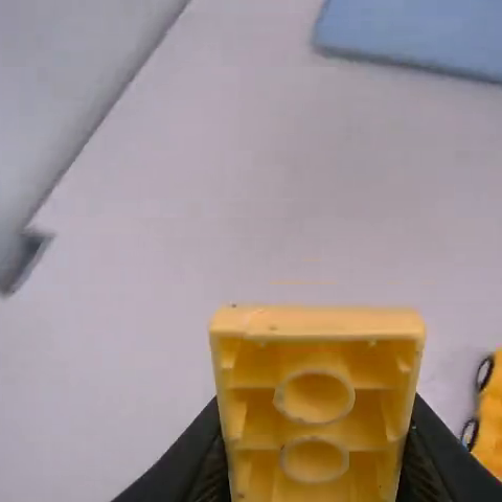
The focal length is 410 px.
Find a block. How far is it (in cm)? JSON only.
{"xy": [316, 382], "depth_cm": 6.9}
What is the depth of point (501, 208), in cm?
40.4
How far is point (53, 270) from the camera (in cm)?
36.1
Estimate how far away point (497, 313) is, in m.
0.347
